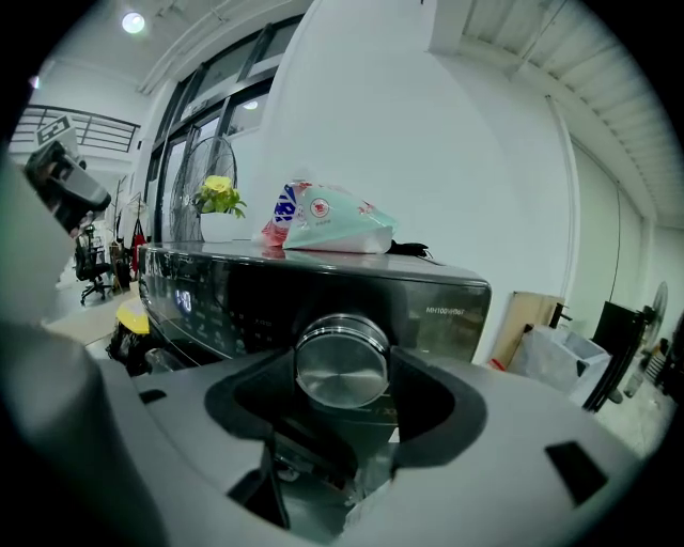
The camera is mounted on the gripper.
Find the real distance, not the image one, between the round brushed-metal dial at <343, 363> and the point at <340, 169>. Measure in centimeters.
95.1 cm
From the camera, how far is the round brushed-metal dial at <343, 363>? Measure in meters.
0.087 m
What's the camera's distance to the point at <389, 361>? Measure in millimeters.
90 mm
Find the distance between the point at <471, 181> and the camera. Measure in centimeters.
65.6 cm
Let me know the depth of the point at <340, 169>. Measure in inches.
31.8 in
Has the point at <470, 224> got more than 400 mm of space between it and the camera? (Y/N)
Y
